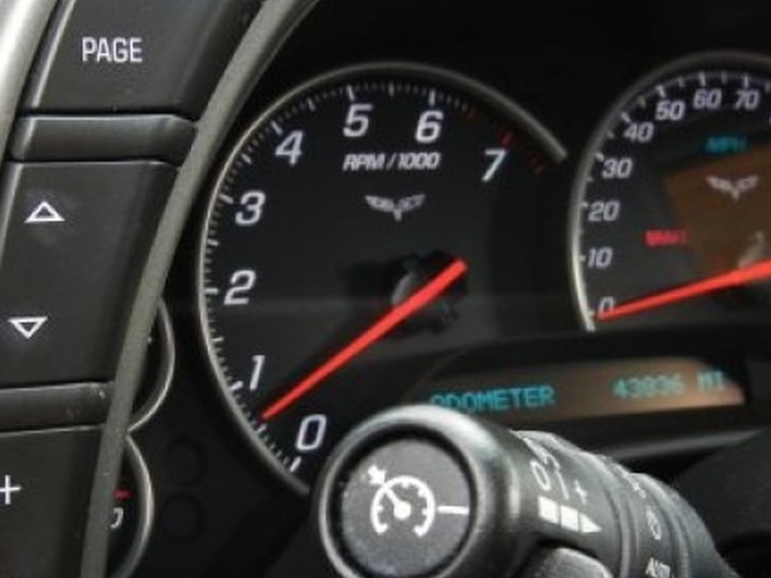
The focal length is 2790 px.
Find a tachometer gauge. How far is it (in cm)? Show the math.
Location: (368, 247)
Opposite edges: (232, 405), (501, 96)
Size in the image = sqrt((501 - 232)^2 + (405 - 96)^2) = 410 px
Actual size: about 8.0 cm
Distance from the camera = focal length * actual size / size in the image = 2790 * 8.0 / 410 = 54.4 cm
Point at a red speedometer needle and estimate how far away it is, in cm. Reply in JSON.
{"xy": [709, 286], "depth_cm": 59.1}
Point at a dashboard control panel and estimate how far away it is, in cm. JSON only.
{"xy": [105, 214], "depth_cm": 42.6}
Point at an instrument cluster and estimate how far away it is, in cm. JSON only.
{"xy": [517, 282], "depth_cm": 57.3}
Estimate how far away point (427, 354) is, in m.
0.56
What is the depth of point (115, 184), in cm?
42.6
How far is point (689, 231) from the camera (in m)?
0.59
